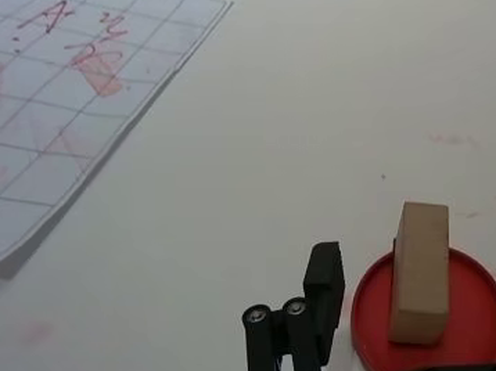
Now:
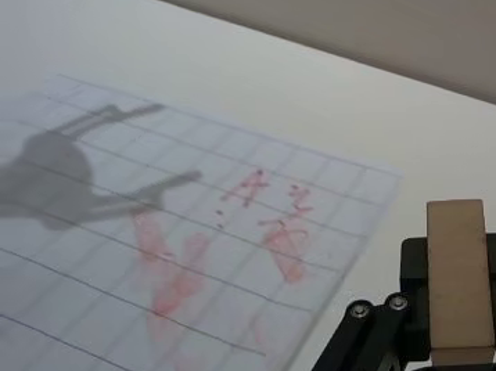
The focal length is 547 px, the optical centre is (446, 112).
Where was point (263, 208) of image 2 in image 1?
[70, 34]
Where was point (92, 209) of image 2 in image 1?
out of view
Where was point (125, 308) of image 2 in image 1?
out of view
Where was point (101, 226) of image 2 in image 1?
out of view
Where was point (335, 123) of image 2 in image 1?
out of view
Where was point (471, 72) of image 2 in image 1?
out of view
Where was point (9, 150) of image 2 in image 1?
out of view
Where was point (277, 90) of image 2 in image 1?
out of view
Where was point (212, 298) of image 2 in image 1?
[12, 113]
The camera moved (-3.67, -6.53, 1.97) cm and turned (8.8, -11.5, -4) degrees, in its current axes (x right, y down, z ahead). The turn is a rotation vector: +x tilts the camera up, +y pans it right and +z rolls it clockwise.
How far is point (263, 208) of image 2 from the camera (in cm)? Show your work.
Same point in image 1: (70, 34)
Lens distortion: too large to triangulate
Estimated depth ≈ 32.9 cm
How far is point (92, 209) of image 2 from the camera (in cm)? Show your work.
Same point in image 1: out of view, so can't triangulate
Estimated depth ≈ 31.8 cm
